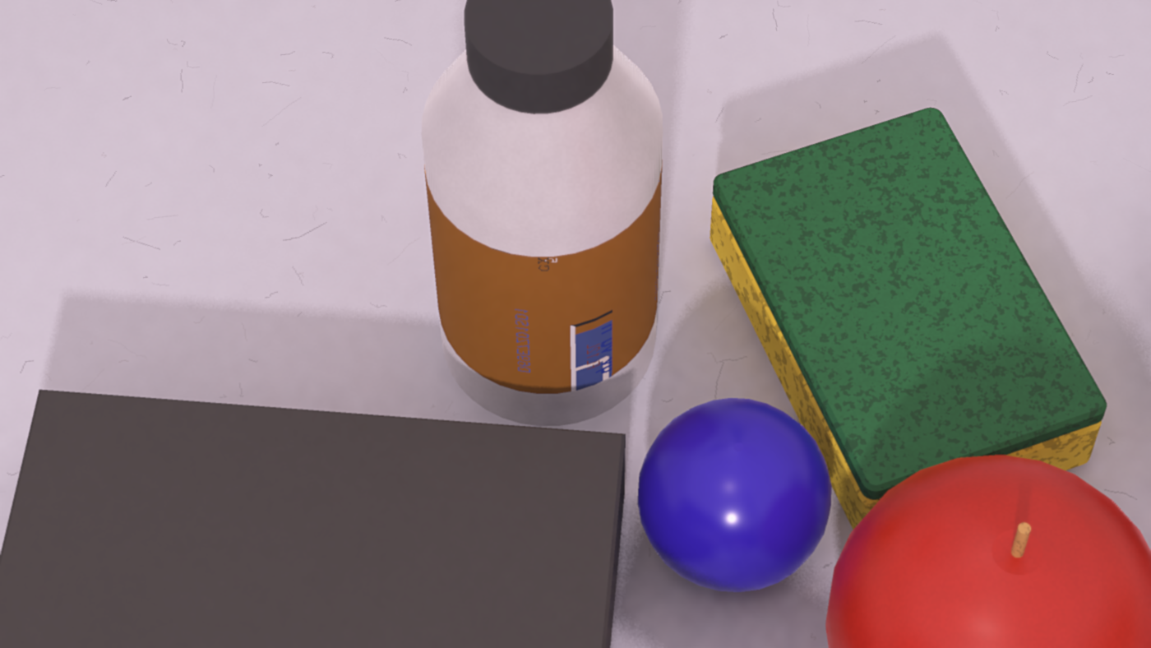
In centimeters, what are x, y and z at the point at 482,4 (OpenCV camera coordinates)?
(-1.9, -6.4, 51.9)

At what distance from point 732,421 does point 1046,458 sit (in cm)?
7.9

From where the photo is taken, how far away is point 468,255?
55.5 centimetres

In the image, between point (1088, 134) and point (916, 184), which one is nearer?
point (916, 184)

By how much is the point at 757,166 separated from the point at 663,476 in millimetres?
92

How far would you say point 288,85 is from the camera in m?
0.660

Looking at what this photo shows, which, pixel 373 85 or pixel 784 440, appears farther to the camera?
pixel 373 85

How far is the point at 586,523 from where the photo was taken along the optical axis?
21.98 inches

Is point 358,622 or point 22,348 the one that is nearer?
point 358,622

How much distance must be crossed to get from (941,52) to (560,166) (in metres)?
0.171

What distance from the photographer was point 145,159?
648mm

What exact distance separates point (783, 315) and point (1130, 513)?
92mm

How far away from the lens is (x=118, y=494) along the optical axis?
0.563 metres

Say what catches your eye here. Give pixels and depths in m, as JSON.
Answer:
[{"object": "ball", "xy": [734, 495], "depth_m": 0.550}]

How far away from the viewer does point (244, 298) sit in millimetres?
625

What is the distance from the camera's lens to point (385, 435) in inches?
22.45

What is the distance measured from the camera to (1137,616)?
51.7 cm

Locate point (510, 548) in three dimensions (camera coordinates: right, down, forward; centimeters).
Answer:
(-1.4, 4.8, 55.5)
